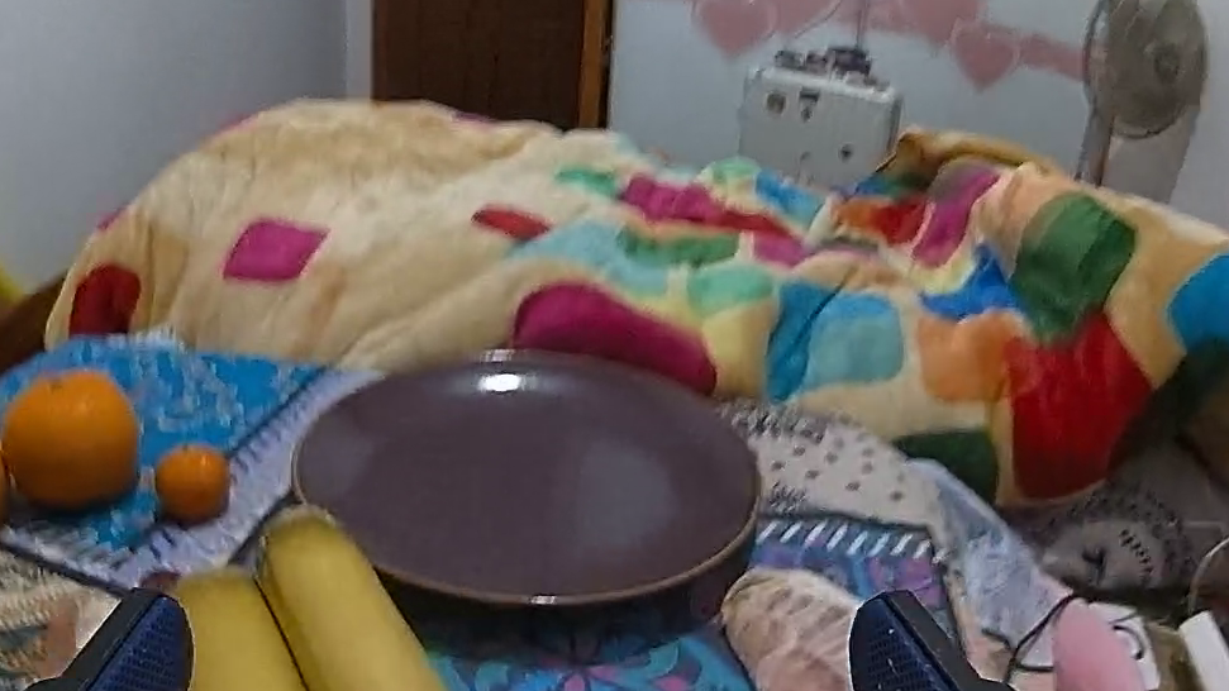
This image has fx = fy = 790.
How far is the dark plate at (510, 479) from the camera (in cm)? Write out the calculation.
True span ≈ 19.0 cm
Opposite edges: (294, 479), (757, 479)
Span in pixels = 757 - 294 = 463 px
Depth = focal length · true span / span in pixels = 790 · 19.0 / 463 = 32.4 cm
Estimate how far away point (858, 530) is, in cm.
31.0
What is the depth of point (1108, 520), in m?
0.514
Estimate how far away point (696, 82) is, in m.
2.002
